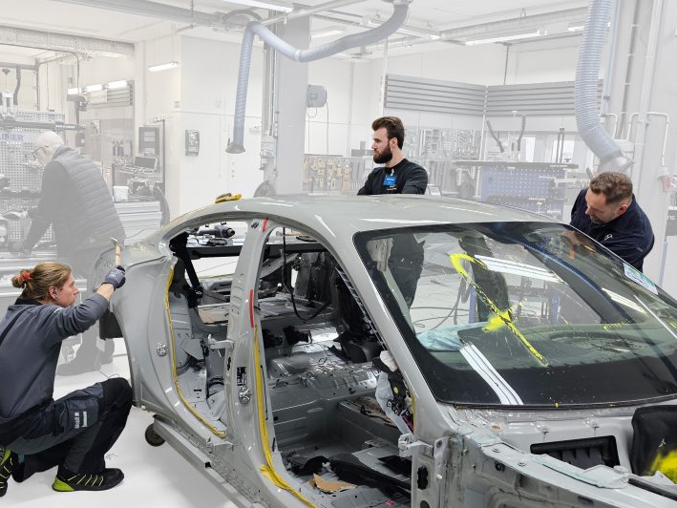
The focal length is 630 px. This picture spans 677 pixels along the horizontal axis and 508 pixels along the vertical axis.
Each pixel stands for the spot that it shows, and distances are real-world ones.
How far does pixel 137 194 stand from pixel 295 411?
6113mm

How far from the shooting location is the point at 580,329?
2.17 m

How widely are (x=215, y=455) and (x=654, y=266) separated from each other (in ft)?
14.5

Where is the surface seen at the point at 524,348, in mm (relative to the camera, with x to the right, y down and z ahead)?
(575, 292, 1989)

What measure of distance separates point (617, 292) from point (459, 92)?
27.5 ft

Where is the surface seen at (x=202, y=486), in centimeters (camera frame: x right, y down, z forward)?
(-68, 116, 309)

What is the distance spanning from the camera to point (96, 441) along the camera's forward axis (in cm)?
302

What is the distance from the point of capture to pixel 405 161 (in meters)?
4.06

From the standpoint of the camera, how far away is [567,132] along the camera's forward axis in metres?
10.1

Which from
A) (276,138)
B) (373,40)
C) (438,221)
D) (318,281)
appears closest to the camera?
(438,221)

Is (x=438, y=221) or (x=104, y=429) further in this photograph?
(x=104, y=429)

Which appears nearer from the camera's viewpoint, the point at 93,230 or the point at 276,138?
the point at 93,230

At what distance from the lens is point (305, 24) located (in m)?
8.33

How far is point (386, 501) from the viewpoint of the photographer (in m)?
2.42

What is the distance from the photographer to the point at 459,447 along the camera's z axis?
165cm

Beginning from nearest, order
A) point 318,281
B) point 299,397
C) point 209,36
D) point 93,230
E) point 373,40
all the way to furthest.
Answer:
1. point 299,397
2. point 318,281
3. point 93,230
4. point 373,40
5. point 209,36

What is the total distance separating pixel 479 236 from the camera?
237 centimetres

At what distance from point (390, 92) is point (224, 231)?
600cm

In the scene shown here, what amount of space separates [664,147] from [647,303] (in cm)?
336

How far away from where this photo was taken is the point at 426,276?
2270 mm

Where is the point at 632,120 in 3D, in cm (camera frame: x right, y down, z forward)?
(230, -104, 510)

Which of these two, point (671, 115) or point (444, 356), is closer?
point (444, 356)

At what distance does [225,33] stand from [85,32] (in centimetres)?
232
